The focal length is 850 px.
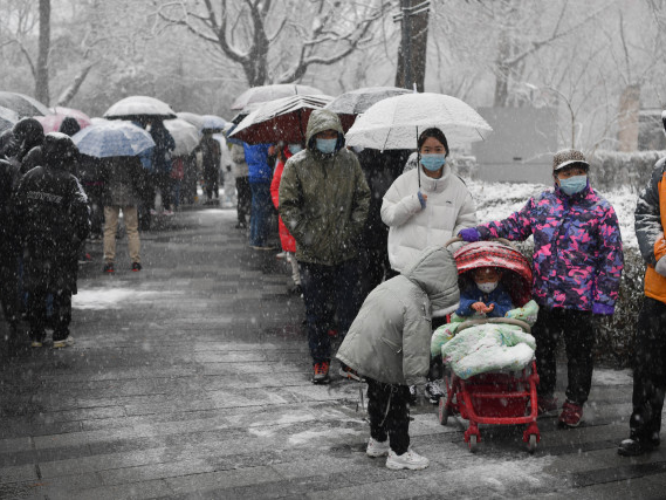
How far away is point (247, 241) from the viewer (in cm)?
1599

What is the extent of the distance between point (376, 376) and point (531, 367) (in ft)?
3.84

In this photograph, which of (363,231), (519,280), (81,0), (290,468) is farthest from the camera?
(81,0)

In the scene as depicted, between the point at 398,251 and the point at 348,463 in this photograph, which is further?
the point at 398,251

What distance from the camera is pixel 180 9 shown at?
25.8 metres

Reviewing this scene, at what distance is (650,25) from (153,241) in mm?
20528

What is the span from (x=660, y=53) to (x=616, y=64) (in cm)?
355

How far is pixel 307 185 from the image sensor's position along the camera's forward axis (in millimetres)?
6720

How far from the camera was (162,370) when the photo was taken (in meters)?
7.19

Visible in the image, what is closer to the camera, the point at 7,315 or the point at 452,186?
the point at 452,186

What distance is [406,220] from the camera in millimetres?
6284

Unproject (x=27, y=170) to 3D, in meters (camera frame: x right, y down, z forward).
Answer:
(-2.89, -0.75, 8.13)

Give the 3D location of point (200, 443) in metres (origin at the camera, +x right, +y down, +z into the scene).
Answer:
(-0.84, 1.22, 5.41)

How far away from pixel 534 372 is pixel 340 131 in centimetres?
247

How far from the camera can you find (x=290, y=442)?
17.8ft

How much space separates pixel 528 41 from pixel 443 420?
2872cm

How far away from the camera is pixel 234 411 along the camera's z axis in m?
6.10

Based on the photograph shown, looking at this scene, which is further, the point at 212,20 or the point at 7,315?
the point at 212,20

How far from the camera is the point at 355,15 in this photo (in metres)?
24.8

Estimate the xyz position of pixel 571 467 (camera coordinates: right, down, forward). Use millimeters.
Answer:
(1410, 1286, 5014)

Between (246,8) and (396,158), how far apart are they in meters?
22.9

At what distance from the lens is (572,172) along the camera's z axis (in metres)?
5.61

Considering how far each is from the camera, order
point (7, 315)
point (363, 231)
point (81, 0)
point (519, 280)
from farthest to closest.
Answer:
point (81, 0) > point (7, 315) > point (363, 231) > point (519, 280)
